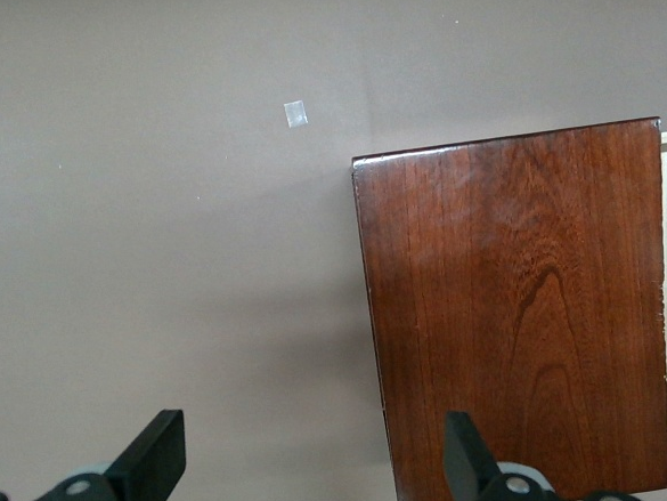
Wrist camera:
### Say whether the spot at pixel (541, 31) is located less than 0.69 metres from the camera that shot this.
yes

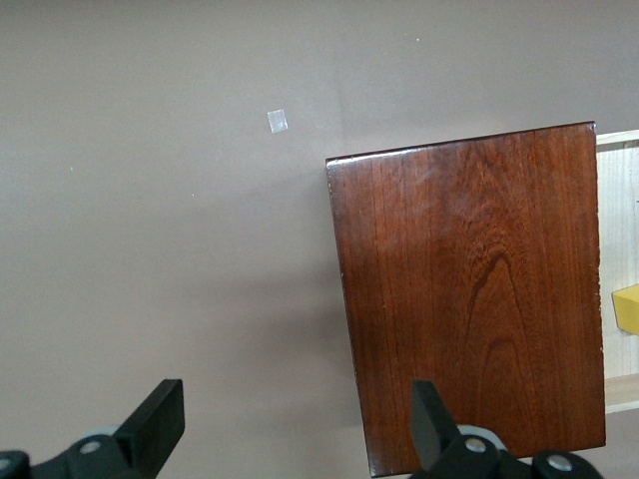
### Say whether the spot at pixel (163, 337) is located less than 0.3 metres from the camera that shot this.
no

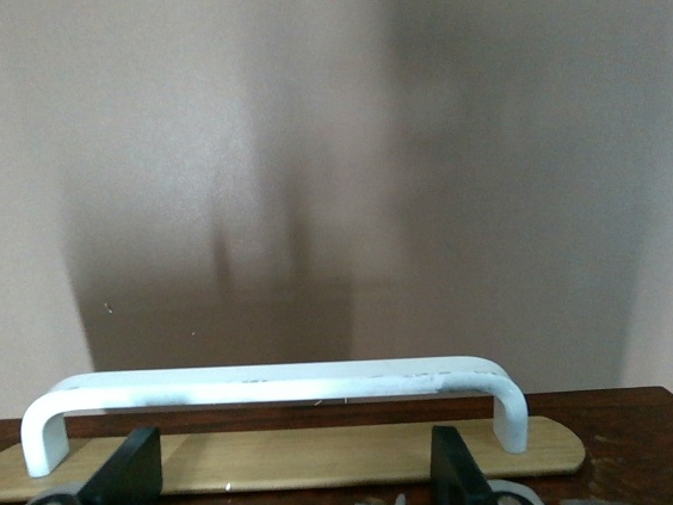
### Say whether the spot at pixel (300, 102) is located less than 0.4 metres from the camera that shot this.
yes

